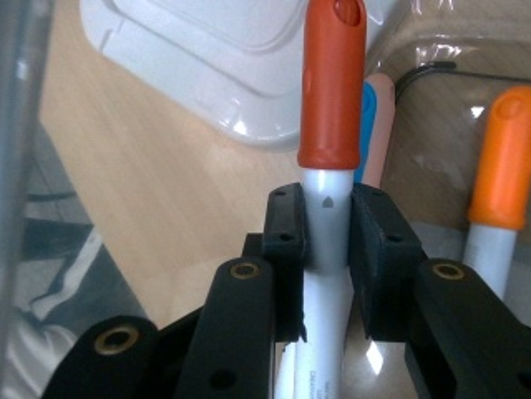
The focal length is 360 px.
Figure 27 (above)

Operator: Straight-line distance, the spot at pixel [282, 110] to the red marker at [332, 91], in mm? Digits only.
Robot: 70
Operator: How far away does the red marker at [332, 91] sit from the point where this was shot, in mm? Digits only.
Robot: 92
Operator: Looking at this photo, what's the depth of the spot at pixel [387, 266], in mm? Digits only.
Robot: 74
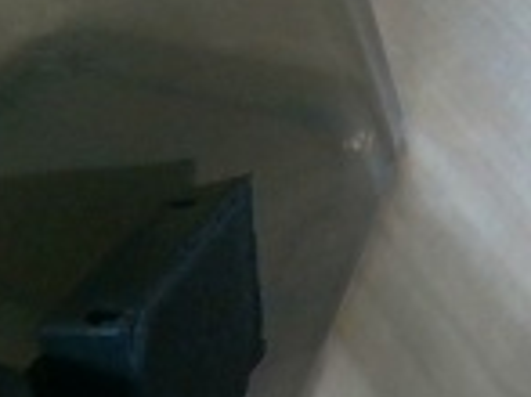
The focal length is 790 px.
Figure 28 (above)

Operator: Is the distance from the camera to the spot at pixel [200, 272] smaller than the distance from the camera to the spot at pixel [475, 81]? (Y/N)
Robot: Y
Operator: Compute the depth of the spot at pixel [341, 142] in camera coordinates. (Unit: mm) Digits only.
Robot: 174
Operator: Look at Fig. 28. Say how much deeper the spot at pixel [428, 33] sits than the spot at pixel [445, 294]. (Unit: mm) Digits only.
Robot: 30
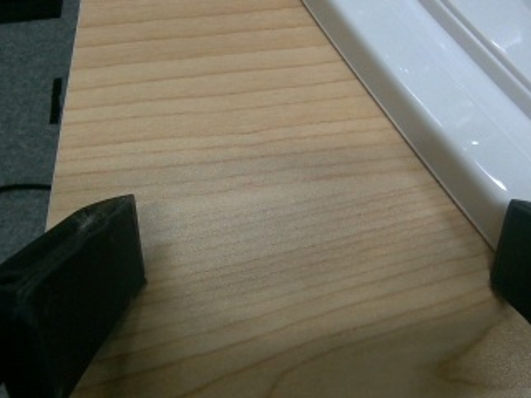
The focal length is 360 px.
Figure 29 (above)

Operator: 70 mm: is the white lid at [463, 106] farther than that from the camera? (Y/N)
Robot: Y
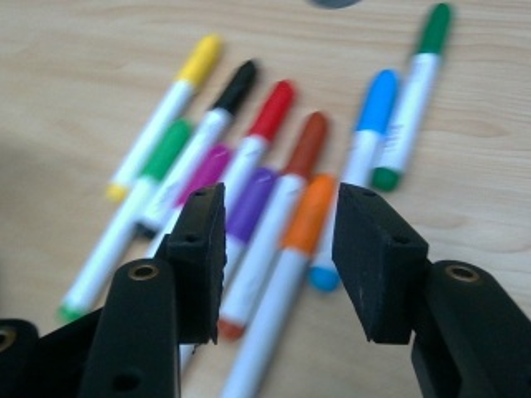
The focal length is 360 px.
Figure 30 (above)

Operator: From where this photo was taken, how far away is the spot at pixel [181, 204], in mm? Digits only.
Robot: 200
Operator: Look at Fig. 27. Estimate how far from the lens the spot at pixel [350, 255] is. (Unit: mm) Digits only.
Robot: 97
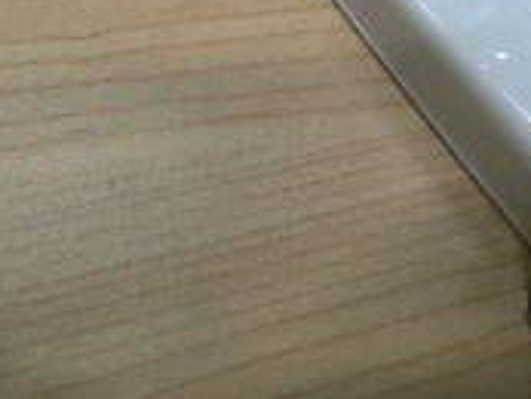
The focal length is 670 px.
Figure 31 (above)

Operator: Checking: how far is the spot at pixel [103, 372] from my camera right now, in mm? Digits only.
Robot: 91
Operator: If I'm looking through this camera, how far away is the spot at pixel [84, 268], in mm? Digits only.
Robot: 96
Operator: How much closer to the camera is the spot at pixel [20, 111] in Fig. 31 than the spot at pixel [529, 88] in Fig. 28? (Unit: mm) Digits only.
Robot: 59
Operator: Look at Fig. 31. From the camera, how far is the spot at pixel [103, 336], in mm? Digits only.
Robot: 93
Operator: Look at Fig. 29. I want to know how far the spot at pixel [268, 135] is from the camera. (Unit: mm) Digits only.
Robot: 115
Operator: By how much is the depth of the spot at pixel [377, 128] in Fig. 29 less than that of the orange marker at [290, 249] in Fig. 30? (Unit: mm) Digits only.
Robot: 64
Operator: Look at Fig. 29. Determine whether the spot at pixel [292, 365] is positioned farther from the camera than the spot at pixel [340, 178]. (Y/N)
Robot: N
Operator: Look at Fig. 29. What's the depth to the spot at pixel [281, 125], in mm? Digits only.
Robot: 116
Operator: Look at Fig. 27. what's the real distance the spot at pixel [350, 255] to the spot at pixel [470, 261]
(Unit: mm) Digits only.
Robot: 57
